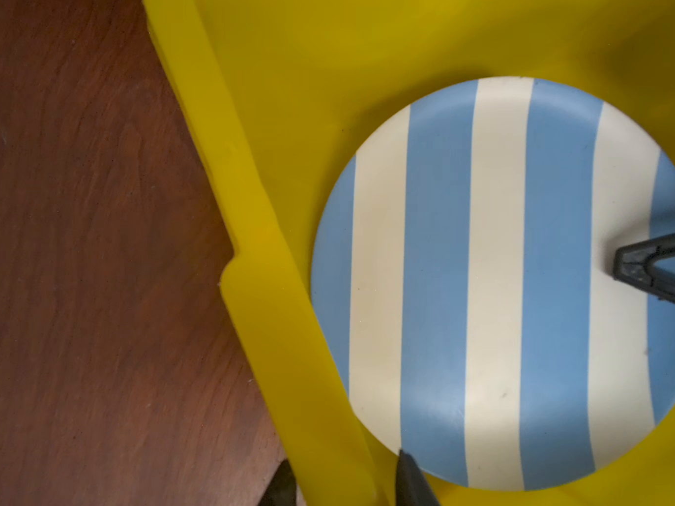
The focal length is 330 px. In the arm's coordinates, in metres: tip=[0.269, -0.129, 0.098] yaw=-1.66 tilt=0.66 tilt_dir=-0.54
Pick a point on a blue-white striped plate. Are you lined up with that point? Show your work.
Blue-white striped plate: at (497, 282)
Where the gripper would land, going straight down: (345, 473)
Gap right in the image ≈ 0.105 m
Gap up in the image ≈ 0.060 m
Image right, in the arm's axes = (cos(yaw), sin(yaw)) = (cos(-1.66), sin(-1.66)) = (-0.089, -0.996)
Image up, in the arm's axes = (-sin(yaw), cos(yaw)) = (0.996, -0.089)
Move = gap right × image right + gap up × image up = 0.105 × (-0.089, -0.996) + 0.060 × (0.996, -0.089) = (0.050, -0.110) m
Target = tip + move = (0.269, -0.129) + (0.050, -0.110) = (0.319, -0.239) m
Distance to move = √(0.050² + (-0.110)²) = 0.121 m
Lined up (within 0.02 m)? 0.121 ≥ 0.02, so no
